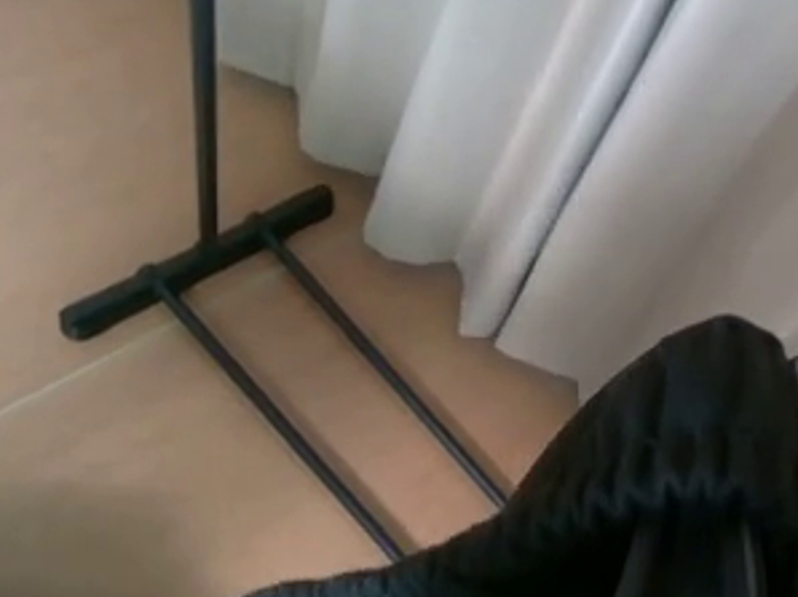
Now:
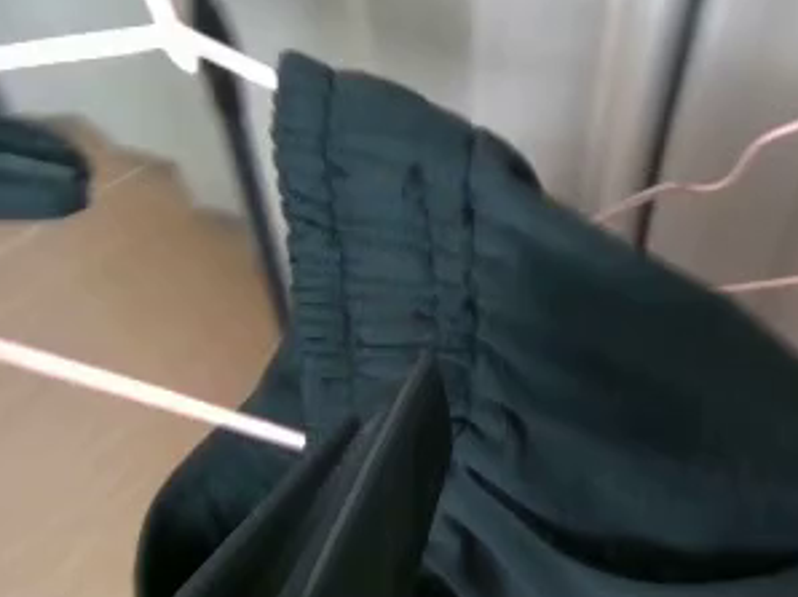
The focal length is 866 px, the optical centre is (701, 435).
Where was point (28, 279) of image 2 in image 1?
out of view
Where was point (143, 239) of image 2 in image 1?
out of view
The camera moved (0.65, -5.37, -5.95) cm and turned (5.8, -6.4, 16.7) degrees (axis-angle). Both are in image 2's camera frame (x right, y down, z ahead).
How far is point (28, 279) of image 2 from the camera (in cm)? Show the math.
Same point in image 1: out of view, so can't triangulate
Depth by eye: about 140.6 cm
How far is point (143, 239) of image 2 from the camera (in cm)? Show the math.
Same point in image 1: out of view, so can't triangulate
Depth by eye: about 146.8 cm
